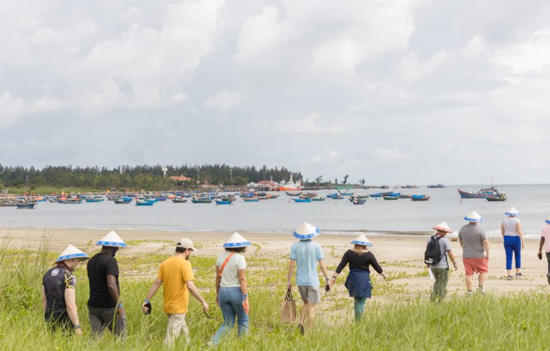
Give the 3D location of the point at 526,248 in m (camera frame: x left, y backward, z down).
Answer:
(-11.72, -22.84, 3.39)

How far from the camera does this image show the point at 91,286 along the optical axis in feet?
22.6

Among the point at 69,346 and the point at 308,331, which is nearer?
the point at 69,346

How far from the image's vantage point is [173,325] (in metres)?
7.08

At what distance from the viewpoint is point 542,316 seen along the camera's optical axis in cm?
720

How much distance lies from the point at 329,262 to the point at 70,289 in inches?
524

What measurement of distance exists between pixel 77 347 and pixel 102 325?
1107 millimetres

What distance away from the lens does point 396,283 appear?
14.1m

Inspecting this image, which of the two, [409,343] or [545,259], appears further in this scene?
[545,259]

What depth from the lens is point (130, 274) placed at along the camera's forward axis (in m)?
16.0

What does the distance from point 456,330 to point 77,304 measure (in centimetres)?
637

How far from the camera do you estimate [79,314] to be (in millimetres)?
8508

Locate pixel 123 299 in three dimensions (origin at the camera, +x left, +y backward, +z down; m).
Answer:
(2.78, -9.00, 2.28)

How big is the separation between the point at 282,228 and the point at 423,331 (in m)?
44.1

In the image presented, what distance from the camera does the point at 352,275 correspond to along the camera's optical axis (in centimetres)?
849

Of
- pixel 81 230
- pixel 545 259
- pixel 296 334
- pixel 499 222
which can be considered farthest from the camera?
pixel 499 222

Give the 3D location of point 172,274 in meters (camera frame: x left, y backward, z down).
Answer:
(1.47, -6.99, 1.41)

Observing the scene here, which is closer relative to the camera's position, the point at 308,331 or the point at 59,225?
the point at 308,331

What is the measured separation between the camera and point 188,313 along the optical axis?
8812 mm

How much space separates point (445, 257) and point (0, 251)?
903 cm

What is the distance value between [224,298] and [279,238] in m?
26.9

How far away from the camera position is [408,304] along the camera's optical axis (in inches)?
333

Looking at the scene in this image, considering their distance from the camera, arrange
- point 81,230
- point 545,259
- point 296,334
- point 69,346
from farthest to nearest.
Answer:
point 81,230 → point 545,259 → point 296,334 → point 69,346
